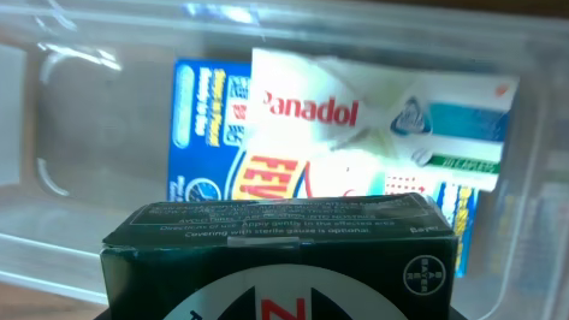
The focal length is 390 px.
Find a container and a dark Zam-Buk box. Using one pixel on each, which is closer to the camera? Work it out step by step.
Container: at (54, 49), depth: about 26.9 cm
Dark Zam-Buk box: at (279, 295), depth: about 6.8 cm
Depths: 6.8 < 26.9
Closer: dark Zam-Buk box
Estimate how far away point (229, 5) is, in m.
0.243
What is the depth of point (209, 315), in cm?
6.9
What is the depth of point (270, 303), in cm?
6.9
